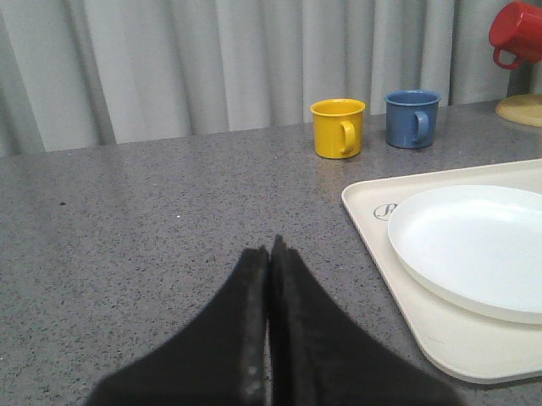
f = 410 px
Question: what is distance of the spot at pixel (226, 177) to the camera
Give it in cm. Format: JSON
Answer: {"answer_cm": 56.4}

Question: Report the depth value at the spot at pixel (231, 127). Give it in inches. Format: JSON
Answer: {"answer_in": 28.9}

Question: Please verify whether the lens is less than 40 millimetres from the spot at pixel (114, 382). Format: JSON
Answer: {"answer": false}

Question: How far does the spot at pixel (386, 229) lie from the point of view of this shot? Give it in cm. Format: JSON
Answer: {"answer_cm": 41.4}

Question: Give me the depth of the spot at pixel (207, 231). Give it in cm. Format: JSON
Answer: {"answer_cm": 44.3}

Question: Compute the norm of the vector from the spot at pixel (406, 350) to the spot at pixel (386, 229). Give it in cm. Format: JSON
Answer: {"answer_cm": 14.7}

